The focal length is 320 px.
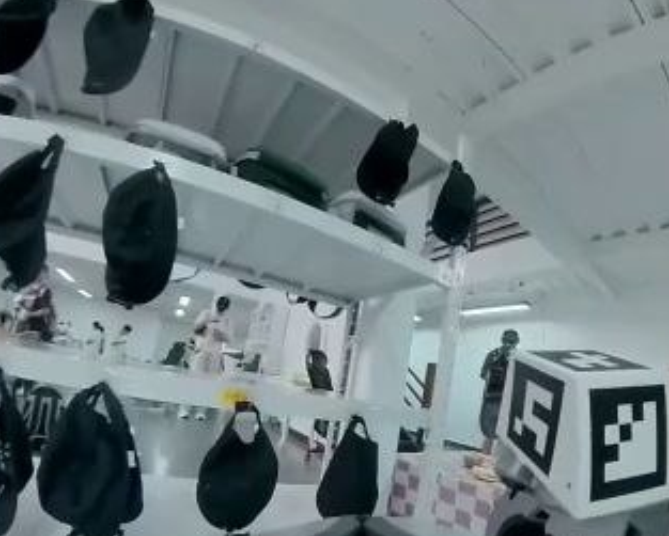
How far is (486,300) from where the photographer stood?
182.29 inches

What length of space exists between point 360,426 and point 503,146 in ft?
7.564

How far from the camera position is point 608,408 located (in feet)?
0.349

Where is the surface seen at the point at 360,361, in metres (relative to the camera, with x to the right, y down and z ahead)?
(0.108, 0.394, 1.319)

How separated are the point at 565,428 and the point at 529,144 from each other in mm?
2557

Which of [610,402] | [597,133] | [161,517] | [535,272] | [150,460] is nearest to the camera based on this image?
[610,402]

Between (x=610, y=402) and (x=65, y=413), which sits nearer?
(x=610, y=402)

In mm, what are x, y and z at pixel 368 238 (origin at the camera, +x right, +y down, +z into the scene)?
(85, -76, 824)

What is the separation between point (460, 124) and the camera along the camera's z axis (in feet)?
6.772

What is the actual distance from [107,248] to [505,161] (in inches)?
100.13

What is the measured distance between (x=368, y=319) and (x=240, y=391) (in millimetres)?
846

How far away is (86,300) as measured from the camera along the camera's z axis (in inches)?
153.14

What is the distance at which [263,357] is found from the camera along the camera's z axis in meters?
4.361

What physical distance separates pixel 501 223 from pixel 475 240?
1.365 ft

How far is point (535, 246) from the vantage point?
3495 millimetres

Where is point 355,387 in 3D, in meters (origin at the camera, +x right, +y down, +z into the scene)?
(0.089, 0.501, 1.291)

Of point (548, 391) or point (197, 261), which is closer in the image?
point (548, 391)

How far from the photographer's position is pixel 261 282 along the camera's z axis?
1282mm

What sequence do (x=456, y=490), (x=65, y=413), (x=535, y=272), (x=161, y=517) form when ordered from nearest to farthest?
(x=65, y=413) < (x=161, y=517) < (x=456, y=490) < (x=535, y=272)

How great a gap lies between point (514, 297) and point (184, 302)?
4907mm

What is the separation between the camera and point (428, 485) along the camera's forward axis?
2.436ft

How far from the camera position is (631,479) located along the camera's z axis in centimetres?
9.1

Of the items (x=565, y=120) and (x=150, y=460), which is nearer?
(x=565, y=120)
